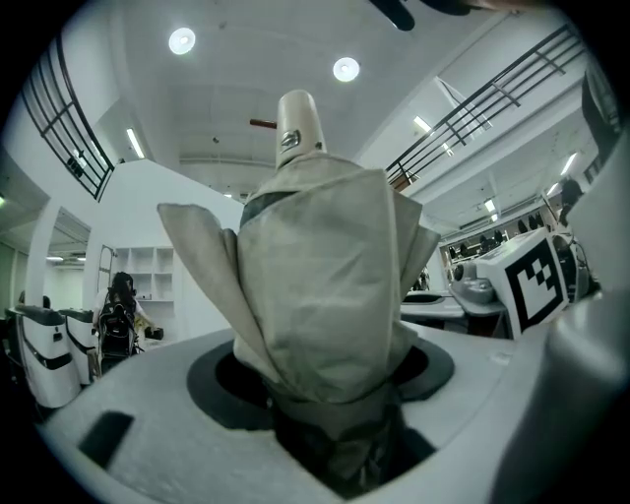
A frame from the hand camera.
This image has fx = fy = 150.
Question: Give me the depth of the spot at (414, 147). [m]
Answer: about 2.561 m

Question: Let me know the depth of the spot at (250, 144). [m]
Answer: about 3.927 m

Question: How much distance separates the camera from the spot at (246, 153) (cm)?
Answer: about 418.7 cm

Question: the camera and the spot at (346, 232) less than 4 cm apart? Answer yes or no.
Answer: no

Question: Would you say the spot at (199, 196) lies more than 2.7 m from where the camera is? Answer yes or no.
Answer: no

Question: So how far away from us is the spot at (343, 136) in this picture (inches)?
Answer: about 157.0 in

